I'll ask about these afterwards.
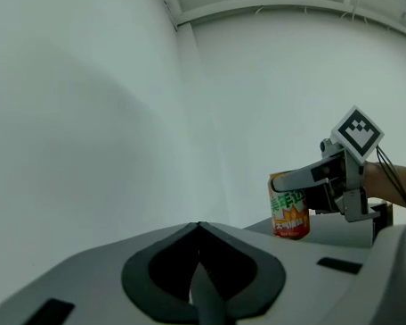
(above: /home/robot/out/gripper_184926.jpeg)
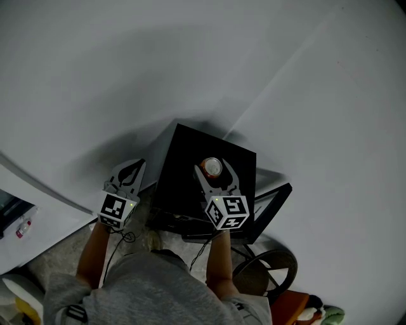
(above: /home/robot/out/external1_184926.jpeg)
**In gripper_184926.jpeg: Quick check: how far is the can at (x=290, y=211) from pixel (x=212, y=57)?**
109.1cm.

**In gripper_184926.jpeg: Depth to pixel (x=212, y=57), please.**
85.1cm.

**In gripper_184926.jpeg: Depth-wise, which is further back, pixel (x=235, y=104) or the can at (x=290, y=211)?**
Pixel (x=235, y=104).

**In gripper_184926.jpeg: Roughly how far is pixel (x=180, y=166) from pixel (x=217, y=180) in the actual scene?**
20.7cm.

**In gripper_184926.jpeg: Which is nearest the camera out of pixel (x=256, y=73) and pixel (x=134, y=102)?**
Pixel (x=134, y=102).

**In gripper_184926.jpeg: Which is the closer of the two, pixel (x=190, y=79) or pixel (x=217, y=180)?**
Pixel (x=217, y=180).

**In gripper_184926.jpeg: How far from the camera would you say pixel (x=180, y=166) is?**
53.9cm.

